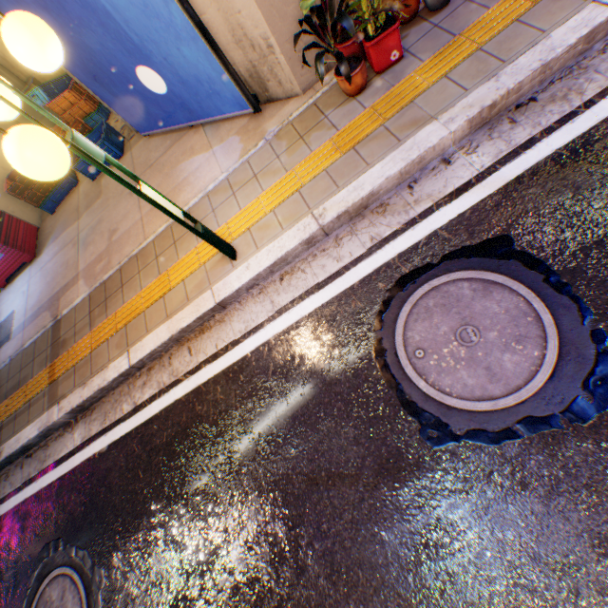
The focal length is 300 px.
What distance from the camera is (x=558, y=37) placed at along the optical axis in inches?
96.9

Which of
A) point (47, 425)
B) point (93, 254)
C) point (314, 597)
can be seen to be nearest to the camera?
point (314, 597)

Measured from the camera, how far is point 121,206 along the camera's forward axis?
16.7ft

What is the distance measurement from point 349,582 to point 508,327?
209 cm

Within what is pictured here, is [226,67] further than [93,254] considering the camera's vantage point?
No

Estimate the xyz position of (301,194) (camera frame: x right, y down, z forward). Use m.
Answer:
(-0.03, -1.16, 3.22)

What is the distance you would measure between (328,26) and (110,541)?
555cm

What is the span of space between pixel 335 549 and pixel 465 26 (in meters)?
4.72

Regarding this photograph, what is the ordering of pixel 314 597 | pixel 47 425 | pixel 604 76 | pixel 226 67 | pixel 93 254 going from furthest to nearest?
pixel 93 254 > pixel 47 425 > pixel 226 67 > pixel 604 76 > pixel 314 597

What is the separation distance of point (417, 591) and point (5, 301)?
319 inches

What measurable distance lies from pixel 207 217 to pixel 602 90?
3.90m

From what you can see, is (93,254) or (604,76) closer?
(604,76)

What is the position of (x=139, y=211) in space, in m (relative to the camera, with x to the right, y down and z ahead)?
(-2.57, -1.44, 4.74)

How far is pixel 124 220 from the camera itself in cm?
486

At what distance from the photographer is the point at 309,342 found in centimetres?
285

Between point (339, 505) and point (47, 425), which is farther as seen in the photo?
point (47, 425)

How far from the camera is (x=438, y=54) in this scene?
297 cm

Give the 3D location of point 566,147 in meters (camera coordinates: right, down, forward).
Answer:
(2.04, -1.21, 2.36)

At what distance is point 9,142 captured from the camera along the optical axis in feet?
5.10

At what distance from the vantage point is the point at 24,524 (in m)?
3.89

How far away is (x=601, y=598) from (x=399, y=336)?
1.73 meters

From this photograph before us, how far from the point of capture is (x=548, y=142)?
95.9 inches

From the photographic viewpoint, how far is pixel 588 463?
1752mm
